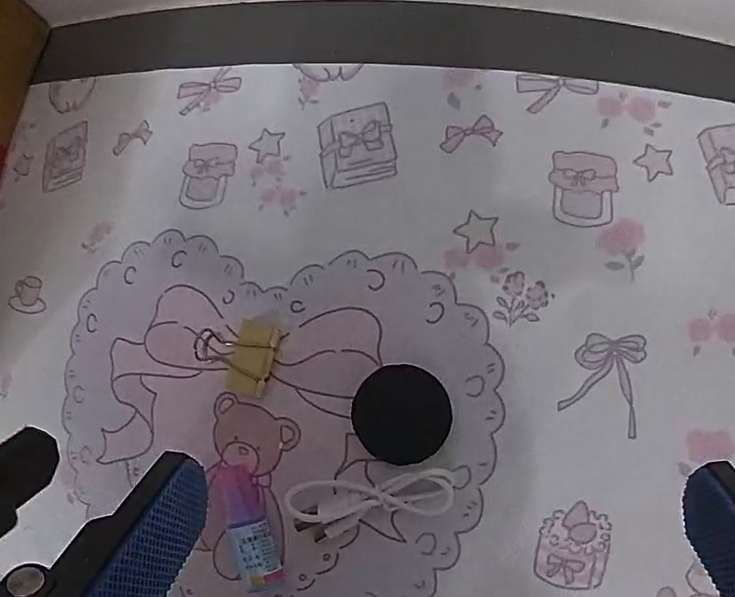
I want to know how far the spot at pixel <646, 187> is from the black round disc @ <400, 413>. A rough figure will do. 6 inches
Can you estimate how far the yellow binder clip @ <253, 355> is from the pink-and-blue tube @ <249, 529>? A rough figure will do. 3 inches
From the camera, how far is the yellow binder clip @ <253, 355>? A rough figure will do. 10 inches
